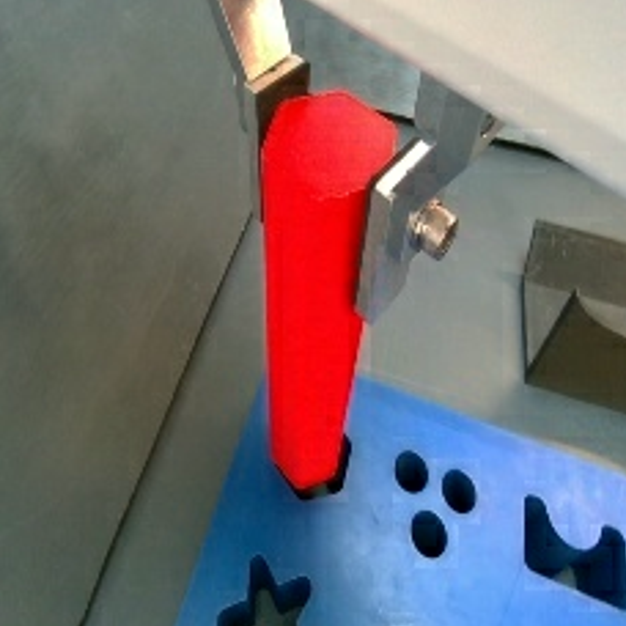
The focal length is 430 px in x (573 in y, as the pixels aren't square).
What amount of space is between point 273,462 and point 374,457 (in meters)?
0.06

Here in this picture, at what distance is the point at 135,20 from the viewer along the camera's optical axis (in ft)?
1.05

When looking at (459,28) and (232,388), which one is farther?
(232,388)

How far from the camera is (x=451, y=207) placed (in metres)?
0.42

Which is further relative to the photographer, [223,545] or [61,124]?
[61,124]

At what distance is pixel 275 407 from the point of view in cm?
18.6

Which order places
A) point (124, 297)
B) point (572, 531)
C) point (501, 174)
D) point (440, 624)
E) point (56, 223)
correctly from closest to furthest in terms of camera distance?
point (440, 624) → point (572, 531) → point (56, 223) → point (124, 297) → point (501, 174)

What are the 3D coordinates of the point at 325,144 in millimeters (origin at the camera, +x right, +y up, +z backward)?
(3, 36, -122)

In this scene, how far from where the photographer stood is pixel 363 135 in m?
0.12

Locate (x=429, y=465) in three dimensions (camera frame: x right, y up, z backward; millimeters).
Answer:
(64, -63, -238)

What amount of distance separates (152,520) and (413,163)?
237mm

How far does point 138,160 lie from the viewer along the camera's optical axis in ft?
1.00

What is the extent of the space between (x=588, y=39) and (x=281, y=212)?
0.08m

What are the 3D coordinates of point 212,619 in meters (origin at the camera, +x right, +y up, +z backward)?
(-0.047, -0.108, -0.196)

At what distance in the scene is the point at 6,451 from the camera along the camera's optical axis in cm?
21.2

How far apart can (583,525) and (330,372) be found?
0.538ft

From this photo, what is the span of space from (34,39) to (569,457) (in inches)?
14.31

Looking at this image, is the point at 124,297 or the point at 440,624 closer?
the point at 440,624

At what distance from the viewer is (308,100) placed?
0.437 feet

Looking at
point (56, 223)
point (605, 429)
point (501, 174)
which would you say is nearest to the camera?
point (56, 223)

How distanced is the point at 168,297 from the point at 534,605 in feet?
0.86

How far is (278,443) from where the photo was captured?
20.4cm

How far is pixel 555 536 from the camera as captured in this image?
0.23 m
